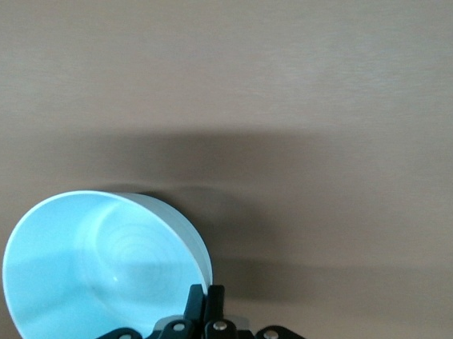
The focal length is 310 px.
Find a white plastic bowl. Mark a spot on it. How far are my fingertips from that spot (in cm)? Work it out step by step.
Where the fingertips would meet: at (208, 305), depth ≈ 16.4 cm
White plastic bowl: at (99, 263), depth ≈ 19.6 cm
Forward = object depth − fingertip depth = 19.6 − 16.4 = 3.2 cm
Right of the fingertips ≈ -7.1 cm
Down from the fingertips ≈ -1.5 cm
Total distance = √(forward² + right² + down²) = √(3.2² + (-7.1)² + (-1.5)²) = 7.9 cm
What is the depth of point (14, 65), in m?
0.179
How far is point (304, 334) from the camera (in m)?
0.194
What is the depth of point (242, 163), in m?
0.174
